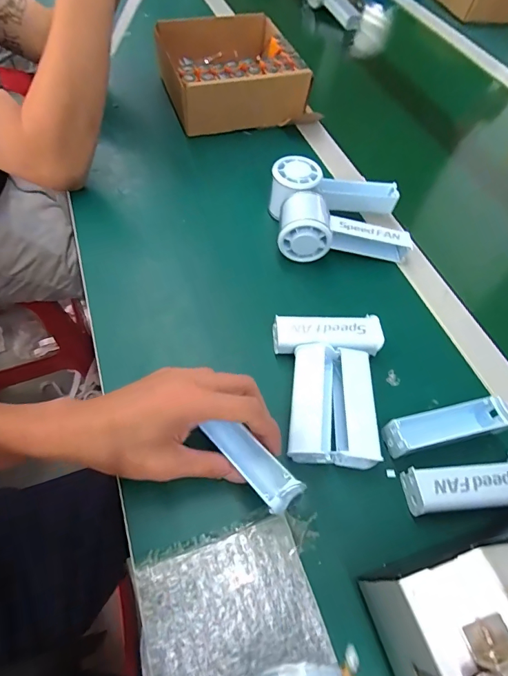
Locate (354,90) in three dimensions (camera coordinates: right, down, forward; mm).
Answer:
(351, -874, 1404)

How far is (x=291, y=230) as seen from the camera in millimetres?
421

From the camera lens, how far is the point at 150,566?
280 mm

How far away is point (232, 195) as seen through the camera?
0.54 metres

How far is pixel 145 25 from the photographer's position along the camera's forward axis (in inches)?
31.67

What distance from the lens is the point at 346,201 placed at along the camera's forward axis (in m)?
0.49

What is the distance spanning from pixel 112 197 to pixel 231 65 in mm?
248

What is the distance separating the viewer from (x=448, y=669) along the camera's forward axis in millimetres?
208

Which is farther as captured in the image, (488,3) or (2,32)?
(488,3)

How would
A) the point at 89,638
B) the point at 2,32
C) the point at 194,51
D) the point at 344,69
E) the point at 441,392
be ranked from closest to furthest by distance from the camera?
the point at 441,392 < the point at 89,638 < the point at 2,32 < the point at 194,51 < the point at 344,69

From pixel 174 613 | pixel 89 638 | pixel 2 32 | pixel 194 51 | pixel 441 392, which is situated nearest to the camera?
pixel 174 613

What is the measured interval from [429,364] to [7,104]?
20.36 inches

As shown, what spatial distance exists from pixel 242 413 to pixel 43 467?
405 millimetres

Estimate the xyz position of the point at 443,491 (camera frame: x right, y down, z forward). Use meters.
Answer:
(0.144, 0.117, 0.309)

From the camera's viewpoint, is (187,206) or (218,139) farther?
(218,139)

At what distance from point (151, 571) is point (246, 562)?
6.8 centimetres

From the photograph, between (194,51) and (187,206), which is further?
(194,51)

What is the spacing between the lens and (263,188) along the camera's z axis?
1.761ft

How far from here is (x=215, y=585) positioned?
278 mm

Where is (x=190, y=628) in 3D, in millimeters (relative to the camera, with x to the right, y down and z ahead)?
(-43, 195, 262)

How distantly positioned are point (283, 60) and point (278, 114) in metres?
0.07

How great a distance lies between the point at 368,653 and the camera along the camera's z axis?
0.882ft

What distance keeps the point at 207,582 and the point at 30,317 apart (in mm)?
1158
